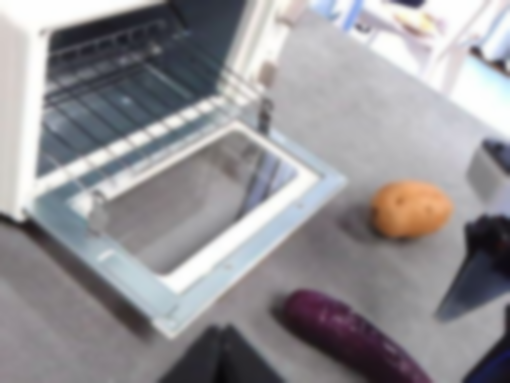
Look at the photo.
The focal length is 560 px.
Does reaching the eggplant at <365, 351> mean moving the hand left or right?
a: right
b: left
a
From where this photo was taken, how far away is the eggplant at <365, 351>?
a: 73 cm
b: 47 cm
b
